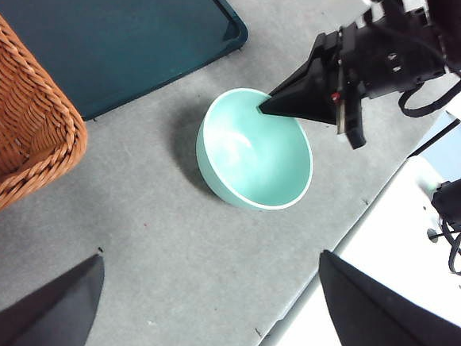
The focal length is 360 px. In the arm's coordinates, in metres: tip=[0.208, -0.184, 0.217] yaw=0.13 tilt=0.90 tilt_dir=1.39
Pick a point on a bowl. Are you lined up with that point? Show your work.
Bowl: pixel (253, 155)
Where the gripper would land if lowered vertically: (126, 323)
Gap right in the picture ≈ 0.121 m
Gap up in the picture ≈ 0.176 m
Picture right, in the arm's axes = (cos(yaw), sin(yaw)) = (cos(0.13), sin(0.13)) = (0.992, 0.130)
Picture up, in the arm's axes = (-sin(yaw), cos(yaw)) = (-0.130, 0.992)
Move = gap right · picture right + gap up · picture up = 0.121 · (0.992, 0.130) + 0.176 · (-0.130, 0.992) = (0.097, 0.190) m
Goal = tip + move = (0.208, -0.184) + (0.097, 0.190) = (0.305, 0.006) m
Distance to move = √(0.097² + 0.190²) = 0.213 m
Lined up (within 0.02 m)? 0.213 ≥ 0.02, so no
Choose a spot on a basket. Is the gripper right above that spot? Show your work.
Basket: pixel (24, 132)
Where the gripper would land if lowered vertically: (126, 323)
Gap right in the picture ≈ -0.099 m
Gap up in the picture ≈ 0.136 m
Picture right, in the arm's axes = (cos(yaw), sin(yaw)) = (cos(0.13), sin(0.13)) = (0.992, 0.130)
Picture up, in the arm's axes = (-sin(yaw), cos(yaw)) = (-0.130, 0.992)
Move = gap right · picture right + gap up · picture up = -0.099 · (0.992, 0.130) + 0.136 · (-0.130, 0.992) = (-0.116, 0.122) m
Goal = tip + move = (0.208, -0.184) + (-0.116, 0.122) = (0.092, -0.062) m
Distance to move = √((-0.116)² + 0.122²) = 0.168 m
Lined up (within 0.02 m)? 0.168 ≥ 0.02, so no
